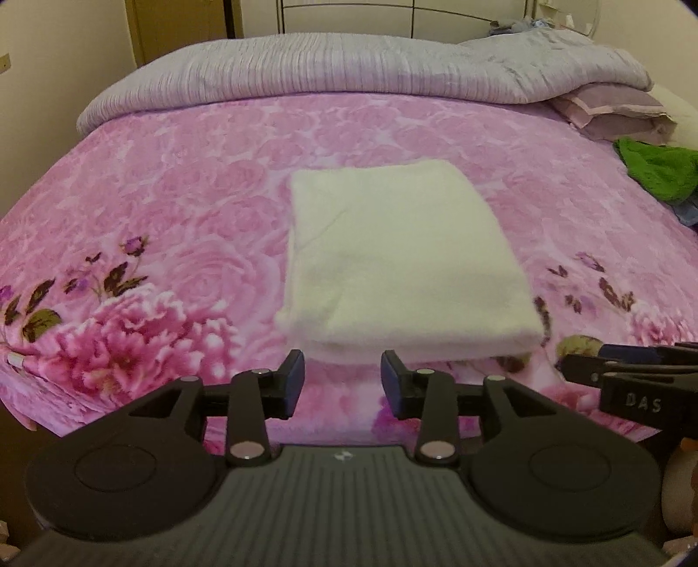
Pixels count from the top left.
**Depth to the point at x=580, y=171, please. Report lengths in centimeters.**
55.7 centimeters

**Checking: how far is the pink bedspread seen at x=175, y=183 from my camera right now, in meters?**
0.494 meters

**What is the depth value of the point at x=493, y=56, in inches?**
33.9 inches

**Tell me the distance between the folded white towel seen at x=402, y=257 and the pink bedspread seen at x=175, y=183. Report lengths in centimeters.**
42.9 centimeters

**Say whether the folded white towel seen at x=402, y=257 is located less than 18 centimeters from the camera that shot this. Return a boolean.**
false

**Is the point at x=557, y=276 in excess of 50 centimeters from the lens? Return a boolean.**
false

